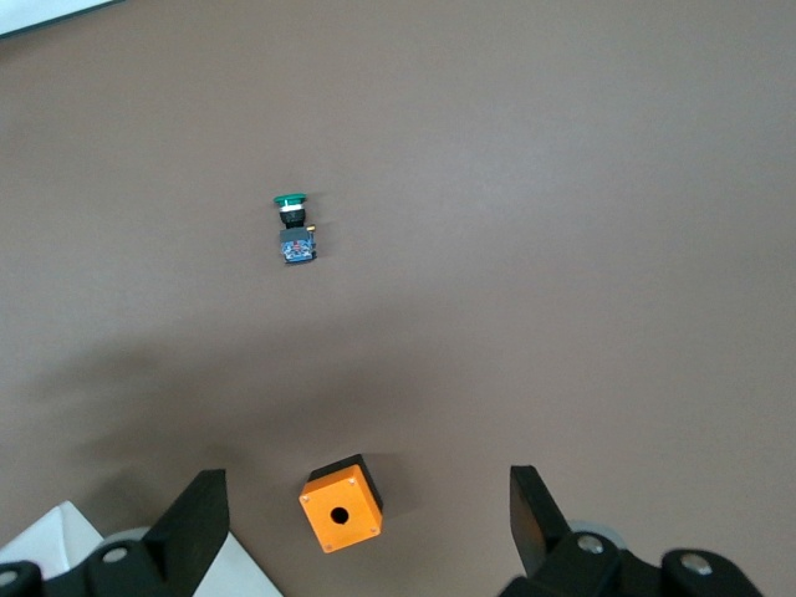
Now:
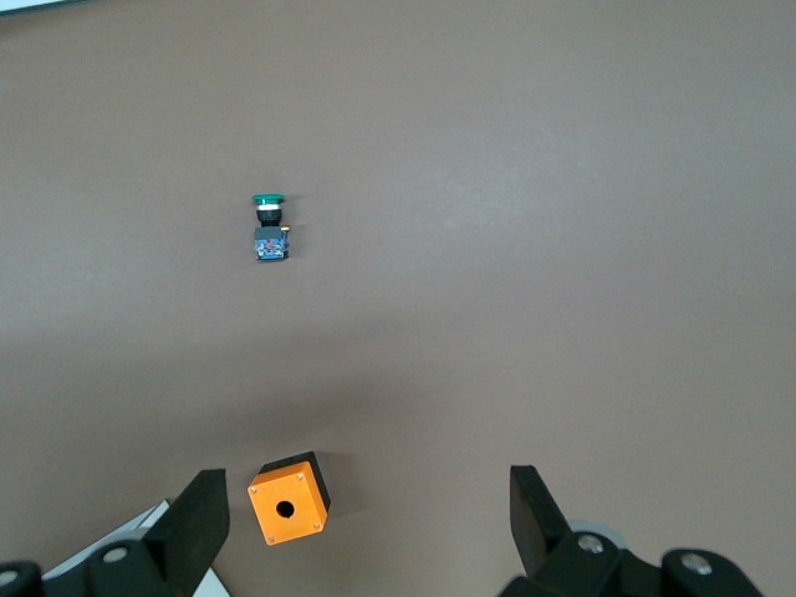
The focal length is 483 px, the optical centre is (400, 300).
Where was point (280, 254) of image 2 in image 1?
[308, 255]
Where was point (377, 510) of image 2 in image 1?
[431, 508]
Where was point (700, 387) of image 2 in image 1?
[760, 351]
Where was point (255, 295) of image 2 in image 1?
[286, 300]
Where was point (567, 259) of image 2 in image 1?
[607, 231]
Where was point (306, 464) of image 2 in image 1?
[356, 468]
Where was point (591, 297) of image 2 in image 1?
[636, 269]
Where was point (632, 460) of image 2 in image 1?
[693, 434]
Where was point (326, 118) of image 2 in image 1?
[342, 109]
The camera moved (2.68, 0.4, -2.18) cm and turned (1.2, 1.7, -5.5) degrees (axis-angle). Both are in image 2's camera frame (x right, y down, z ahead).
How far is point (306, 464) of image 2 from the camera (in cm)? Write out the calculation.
Same point in image 1: (356, 468)
Lens distortion: small
Corrected for the turn = (356, 468) rotated by (-1.2, -1.7, 5.5) degrees = (325, 474)
Parallax in x = 325 - 306 = 19 px
Pixels from centre = 325 - 400 = -75 px
Depth = (focal length * move right - pixels from centre * move ahead) / parallax = (483 * 2.68 - (-75) * (-2.18)) / 19 = (1294.44 - 163.5) / 19 = 1130.94 / 19 = 59.5 cm
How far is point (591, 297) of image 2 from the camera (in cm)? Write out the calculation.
Same point in image 1: (636, 269)
Lens distortion: small
Corrected for the turn = (636, 269) rotated by (-1.2, -1.7, 5.5) degrees = (620, 301)
Parallax in x = 620 - 591 = 29 px
Pixels from centre = 620 - 400 = 220 px
Depth = (focal length * move right - pixels from centre * move ahead) / parallax = (483 * 2.68 - 220 * (-2.18)) / 29 = (1294.44 - (-479.6)) / 29 = 1774.04 / 29 = 61.2 cm
